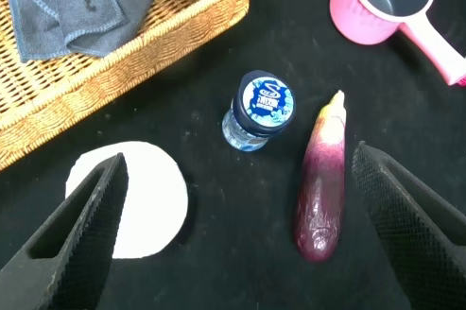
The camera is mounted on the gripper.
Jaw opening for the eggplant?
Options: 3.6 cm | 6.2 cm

3.6 cm

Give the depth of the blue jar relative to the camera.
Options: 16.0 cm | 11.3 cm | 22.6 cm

22.6 cm

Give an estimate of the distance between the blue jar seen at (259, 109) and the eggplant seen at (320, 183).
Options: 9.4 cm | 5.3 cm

9.4 cm

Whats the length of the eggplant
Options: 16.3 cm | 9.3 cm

16.3 cm

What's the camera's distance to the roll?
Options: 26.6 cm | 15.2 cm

26.6 cm

